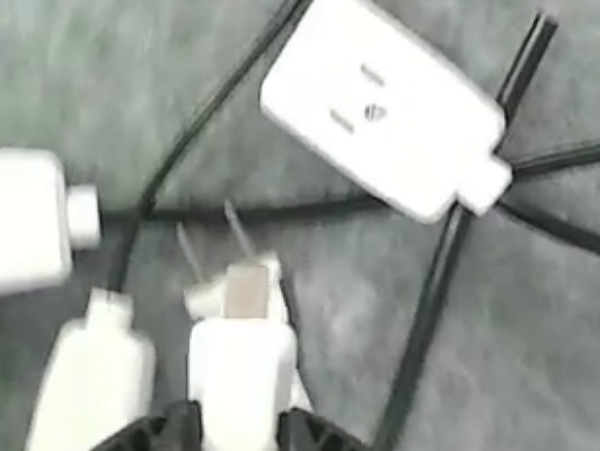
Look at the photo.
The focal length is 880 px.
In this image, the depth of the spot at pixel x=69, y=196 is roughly 205 mm.
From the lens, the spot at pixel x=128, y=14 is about 219 mm away.
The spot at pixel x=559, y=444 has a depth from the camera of 214 mm.
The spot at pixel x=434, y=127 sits 192 mm from the camera.
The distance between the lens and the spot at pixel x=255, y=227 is 216 mm.
